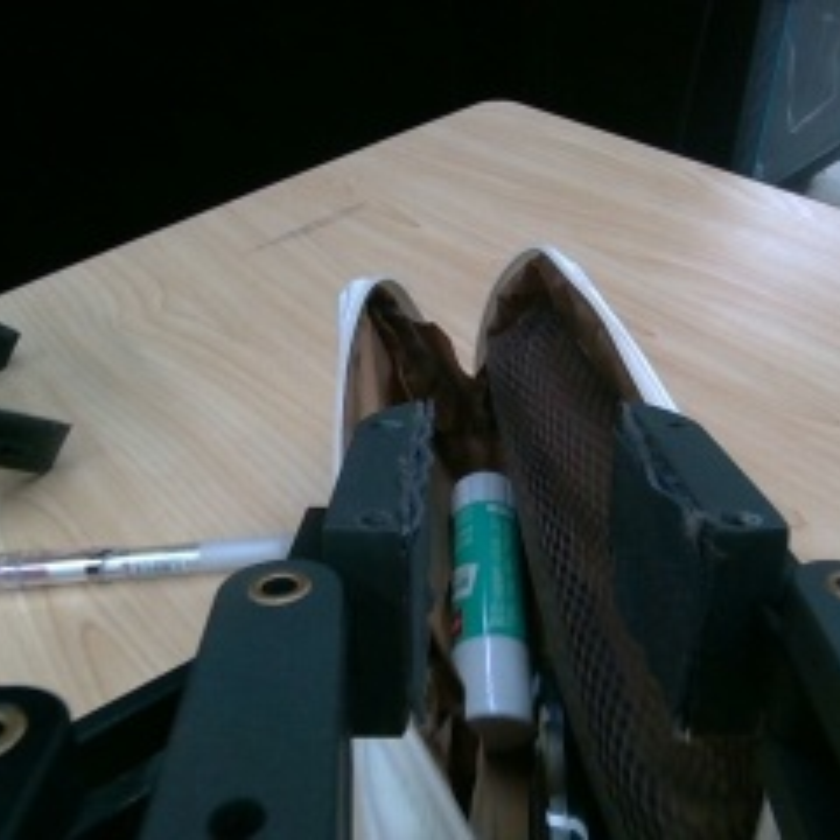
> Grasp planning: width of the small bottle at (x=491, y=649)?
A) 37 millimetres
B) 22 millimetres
B)
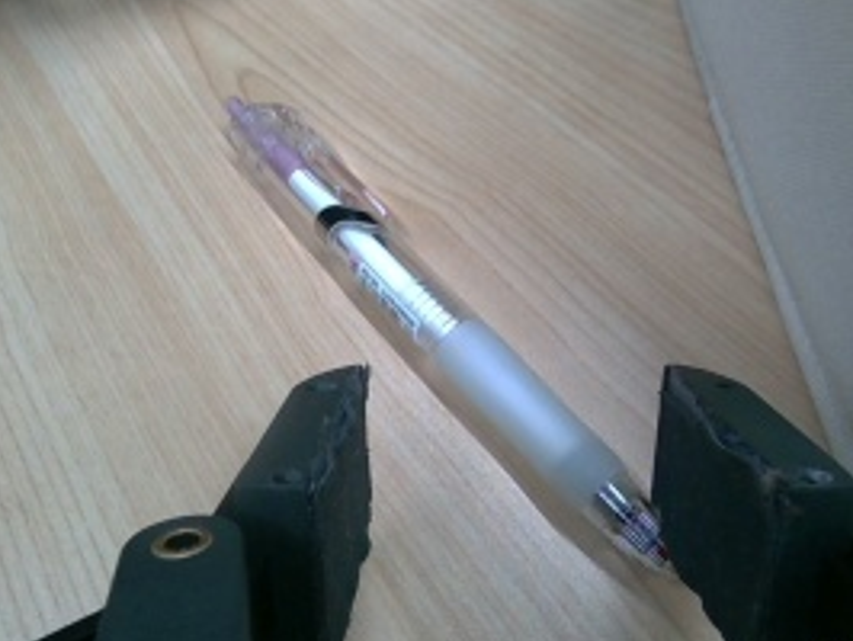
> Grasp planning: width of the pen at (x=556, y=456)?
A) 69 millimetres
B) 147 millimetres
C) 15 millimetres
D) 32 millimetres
C)
